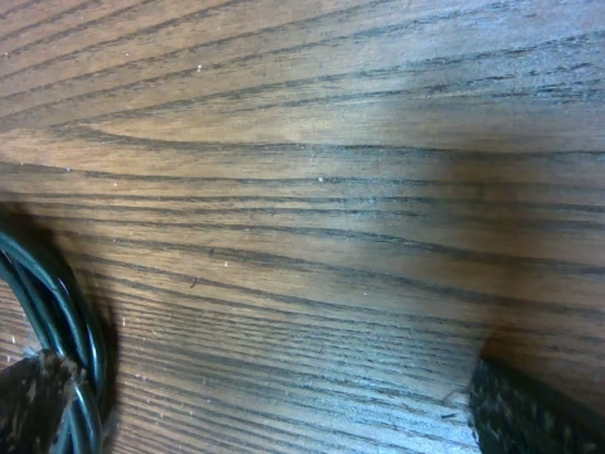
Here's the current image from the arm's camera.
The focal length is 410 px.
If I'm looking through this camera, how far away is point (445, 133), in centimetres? around 9.4 centimetres
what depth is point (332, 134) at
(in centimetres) around 10.3 centimetres
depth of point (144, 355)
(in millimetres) around 138 millimetres
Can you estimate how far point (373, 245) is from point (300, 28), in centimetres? around 5.7 centimetres
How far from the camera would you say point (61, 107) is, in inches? around 5.2 inches
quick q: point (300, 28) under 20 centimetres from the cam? yes
